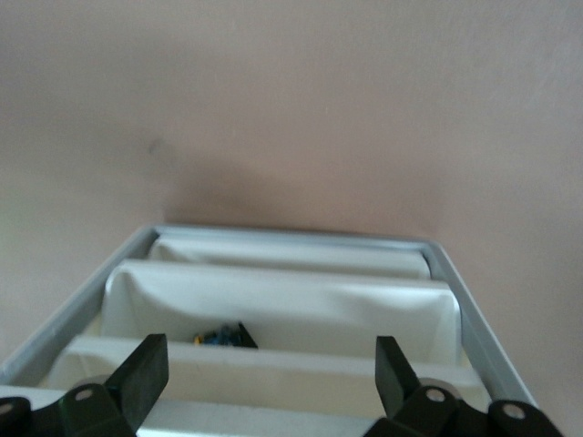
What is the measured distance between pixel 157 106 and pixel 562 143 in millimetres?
335

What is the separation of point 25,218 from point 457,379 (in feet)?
1.39

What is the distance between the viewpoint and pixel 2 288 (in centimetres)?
41.9

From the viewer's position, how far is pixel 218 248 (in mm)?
332

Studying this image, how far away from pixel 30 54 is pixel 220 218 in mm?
208

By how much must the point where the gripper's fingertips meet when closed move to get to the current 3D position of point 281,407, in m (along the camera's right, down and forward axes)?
(0.002, 0.051, 0.051)

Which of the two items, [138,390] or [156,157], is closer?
[138,390]

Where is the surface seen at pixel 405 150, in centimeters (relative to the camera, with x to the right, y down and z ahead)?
(9.4, -6.0, 29.6)

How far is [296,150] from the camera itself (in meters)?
0.31

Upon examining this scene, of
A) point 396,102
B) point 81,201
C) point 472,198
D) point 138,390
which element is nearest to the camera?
point 138,390

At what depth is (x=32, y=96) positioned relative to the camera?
1.015ft

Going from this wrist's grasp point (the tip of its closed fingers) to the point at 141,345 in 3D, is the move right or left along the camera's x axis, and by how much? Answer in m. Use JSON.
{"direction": "left", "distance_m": 0.049}

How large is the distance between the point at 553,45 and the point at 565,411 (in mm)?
404

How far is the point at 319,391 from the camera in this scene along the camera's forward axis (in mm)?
207

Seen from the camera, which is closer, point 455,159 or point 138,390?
point 138,390

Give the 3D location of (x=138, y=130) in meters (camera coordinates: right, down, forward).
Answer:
(-0.139, -0.082, 0.313)

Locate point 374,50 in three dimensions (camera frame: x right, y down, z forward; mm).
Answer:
(61, -130, 265)

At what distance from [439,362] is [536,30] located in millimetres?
251

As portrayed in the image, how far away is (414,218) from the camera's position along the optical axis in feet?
1.06

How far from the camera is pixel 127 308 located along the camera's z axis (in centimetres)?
27.9

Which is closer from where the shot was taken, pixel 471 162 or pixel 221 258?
pixel 471 162

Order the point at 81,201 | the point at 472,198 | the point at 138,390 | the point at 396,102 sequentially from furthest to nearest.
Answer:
the point at 81,201 > the point at 472,198 > the point at 396,102 > the point at 138,390

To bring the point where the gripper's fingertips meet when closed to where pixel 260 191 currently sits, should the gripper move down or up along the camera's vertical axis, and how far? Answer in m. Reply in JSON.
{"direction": "up", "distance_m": 0.091}

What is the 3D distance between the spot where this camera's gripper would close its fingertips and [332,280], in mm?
105

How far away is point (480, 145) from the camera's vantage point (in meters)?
0.29

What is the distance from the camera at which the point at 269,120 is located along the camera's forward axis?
0.30 meters

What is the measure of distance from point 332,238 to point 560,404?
1.131 feet
